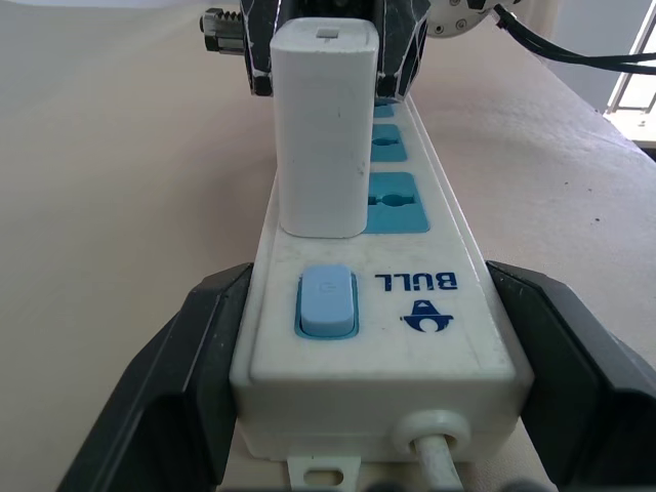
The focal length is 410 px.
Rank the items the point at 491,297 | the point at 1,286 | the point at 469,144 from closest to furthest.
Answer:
the point at 491,297, the point at 1,286, the point at 469,144

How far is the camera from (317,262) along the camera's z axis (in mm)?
98

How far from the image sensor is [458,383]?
0.073m

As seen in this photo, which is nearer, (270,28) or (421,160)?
(270,28)

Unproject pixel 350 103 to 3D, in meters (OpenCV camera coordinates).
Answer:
(0.005, -0.031, 0.085)

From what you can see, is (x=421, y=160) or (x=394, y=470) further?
(x=421, y=160)

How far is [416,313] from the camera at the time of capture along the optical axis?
0.085 meters

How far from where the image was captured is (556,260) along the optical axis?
0.507ft

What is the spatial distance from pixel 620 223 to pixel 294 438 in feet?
0.558

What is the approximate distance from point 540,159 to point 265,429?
21.0 cm

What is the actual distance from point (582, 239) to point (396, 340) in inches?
5.04

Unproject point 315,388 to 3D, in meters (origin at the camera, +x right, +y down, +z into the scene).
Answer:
(-0.002, 0.026, 0.074)

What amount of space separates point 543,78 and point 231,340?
362 millimetres

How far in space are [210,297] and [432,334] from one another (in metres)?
0.045

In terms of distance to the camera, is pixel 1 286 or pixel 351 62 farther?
pixel 1 286

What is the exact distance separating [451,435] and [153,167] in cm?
18.5

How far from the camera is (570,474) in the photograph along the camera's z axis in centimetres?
6.6

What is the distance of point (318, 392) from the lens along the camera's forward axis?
0.245ft

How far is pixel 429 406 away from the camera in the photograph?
0.251 feet

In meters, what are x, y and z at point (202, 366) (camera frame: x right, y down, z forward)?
(-0.020, 0.019, 0.064)

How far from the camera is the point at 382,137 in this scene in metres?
0.157

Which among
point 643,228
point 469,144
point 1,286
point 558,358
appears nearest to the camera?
point 558,358

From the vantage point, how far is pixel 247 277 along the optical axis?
97 millimetres
